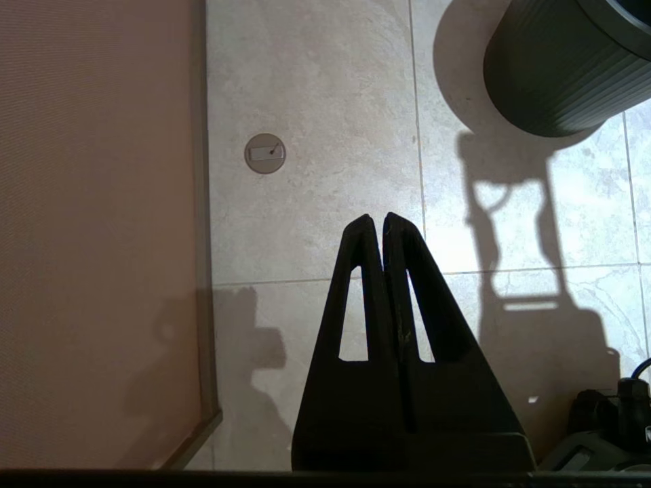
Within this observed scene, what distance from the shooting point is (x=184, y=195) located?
540 mm

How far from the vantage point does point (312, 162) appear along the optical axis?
0.638 m

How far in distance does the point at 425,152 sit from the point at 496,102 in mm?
125

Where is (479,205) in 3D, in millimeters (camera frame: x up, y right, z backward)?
(54, 220, -629)

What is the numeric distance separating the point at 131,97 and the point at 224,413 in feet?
1.360

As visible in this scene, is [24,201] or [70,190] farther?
[70,190]

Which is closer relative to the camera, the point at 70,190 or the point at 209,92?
the point at 70,190

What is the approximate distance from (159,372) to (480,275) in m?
0.431

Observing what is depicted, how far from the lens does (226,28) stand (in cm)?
65.3

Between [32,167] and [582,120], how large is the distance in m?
0.597

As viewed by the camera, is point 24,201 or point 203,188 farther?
point 203,188

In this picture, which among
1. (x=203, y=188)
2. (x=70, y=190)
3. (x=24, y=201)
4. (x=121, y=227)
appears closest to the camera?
(x=24, y=201)

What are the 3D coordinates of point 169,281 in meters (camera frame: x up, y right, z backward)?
(-0.042, -0.172, -0.491)

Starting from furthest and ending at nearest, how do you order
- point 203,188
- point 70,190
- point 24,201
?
point 203,188
point 70,190
point 24,201

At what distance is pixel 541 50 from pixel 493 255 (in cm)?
27.1

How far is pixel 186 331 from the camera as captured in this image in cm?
53.1

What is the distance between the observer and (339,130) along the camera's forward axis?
0.642 metres

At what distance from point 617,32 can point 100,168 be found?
0.439m

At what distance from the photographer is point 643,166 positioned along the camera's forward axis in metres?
0.629

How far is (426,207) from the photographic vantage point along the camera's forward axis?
2.073 feet

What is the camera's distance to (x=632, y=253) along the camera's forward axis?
618mm

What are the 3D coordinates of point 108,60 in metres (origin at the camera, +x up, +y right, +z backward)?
(0.154, -0.183, -0.379)

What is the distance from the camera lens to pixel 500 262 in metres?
0.622
